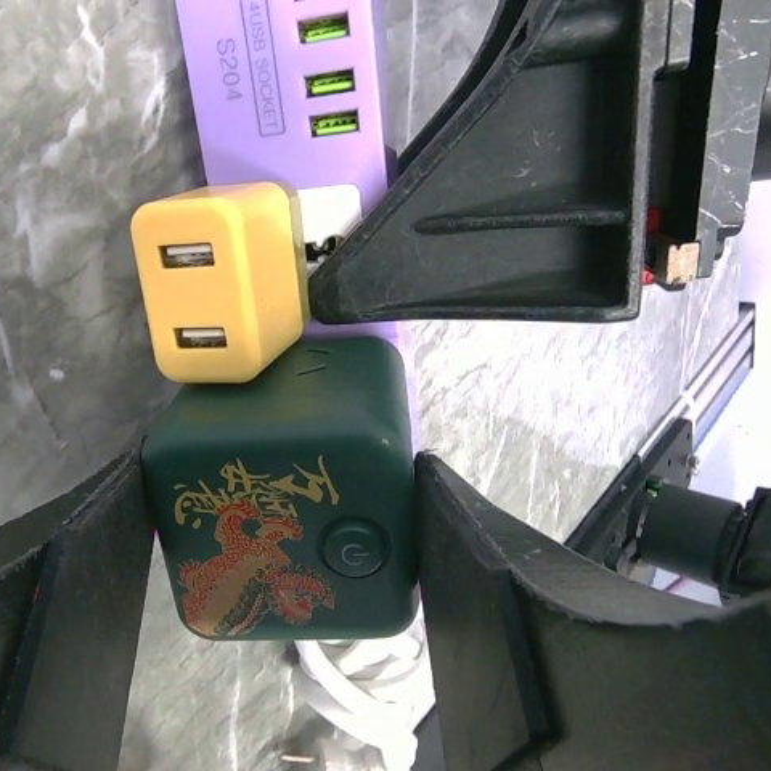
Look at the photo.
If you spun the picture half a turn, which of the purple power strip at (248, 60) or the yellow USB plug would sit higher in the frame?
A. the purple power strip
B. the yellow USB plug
B
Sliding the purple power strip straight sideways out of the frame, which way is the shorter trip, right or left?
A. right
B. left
B
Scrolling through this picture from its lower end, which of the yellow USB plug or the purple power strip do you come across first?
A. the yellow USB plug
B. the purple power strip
A
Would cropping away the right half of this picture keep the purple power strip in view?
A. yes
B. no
A
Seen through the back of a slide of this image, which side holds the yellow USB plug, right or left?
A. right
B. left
A
